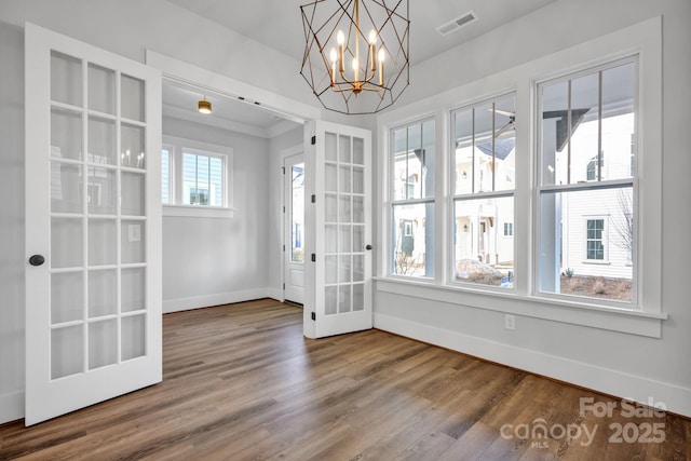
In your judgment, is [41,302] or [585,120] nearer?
[41,302]

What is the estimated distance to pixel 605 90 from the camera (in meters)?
2.41

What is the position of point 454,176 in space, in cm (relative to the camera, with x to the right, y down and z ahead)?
(108, -54, 326)

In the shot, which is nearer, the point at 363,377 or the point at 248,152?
the point at 363,377

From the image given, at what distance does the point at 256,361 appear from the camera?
290cm

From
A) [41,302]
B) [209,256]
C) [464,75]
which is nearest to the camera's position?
[41,302]

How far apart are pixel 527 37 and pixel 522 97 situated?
49cm

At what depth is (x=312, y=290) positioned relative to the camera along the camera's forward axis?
11.4 feet

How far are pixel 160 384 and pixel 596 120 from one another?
3.78 m

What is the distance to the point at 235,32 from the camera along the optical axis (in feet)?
9.68

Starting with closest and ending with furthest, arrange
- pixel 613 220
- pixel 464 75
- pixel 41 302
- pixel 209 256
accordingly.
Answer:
pixel 41 302, pixel 613 220, pixel 464 75, pixel 209 256

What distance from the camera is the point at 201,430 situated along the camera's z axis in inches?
74.1

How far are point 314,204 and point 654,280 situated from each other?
277 centimetres

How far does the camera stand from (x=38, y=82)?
76.0 inches

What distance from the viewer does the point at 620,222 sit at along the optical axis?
2332 mm

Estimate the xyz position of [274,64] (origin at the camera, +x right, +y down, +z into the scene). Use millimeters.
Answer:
(-700, -1645, 3246)

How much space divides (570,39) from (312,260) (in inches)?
114

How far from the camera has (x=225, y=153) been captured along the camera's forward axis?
17.2 ft

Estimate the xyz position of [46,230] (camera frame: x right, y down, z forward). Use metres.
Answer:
(-1.78, 0.00, 1.96)

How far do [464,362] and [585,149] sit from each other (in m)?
1.97

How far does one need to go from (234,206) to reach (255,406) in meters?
3.75

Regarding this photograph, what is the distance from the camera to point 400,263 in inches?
148

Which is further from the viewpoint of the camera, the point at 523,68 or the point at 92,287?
the point at 523,68
